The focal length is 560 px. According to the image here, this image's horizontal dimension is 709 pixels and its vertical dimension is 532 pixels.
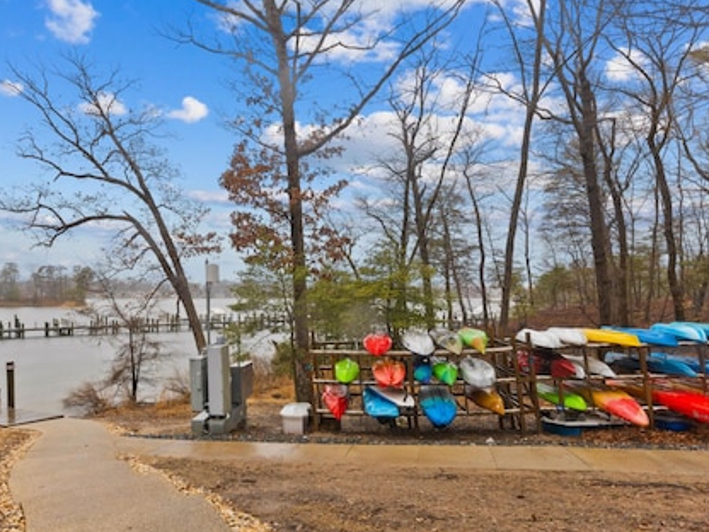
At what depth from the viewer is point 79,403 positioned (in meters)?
15.3

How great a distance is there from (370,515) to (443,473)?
1.66m

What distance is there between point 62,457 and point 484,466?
15.3 ft

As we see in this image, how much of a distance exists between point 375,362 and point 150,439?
141 inches

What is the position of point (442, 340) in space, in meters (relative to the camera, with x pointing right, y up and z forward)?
(1.25, -1.09, 8.31)

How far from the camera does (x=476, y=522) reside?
3.70 metres

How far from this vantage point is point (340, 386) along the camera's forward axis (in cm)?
840

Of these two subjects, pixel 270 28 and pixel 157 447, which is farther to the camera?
pixel 270 28

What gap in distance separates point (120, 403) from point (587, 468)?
13.8m

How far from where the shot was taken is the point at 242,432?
8.04 m

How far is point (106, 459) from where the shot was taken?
581 centimetres

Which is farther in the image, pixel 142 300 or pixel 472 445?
pixel 142 300

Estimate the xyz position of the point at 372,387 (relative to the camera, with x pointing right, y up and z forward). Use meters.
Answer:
(0.25, -1.79, 8.22)

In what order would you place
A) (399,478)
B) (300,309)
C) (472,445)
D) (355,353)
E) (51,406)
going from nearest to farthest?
(399,478) → (472,445) → (355,353) → (300,309) → (51,406)

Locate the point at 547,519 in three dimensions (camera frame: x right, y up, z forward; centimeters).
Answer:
(128, -169, 382)

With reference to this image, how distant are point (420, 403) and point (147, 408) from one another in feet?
29.3

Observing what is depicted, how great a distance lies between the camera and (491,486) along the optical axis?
469 cm

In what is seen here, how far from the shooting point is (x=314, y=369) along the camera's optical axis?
8.60m

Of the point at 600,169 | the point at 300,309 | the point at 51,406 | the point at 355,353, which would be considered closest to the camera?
the point at 355,353

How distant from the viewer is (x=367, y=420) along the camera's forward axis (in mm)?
9623

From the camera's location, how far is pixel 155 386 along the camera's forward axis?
18.2 metres

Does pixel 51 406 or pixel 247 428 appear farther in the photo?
pixel 51 406

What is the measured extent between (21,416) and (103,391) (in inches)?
237
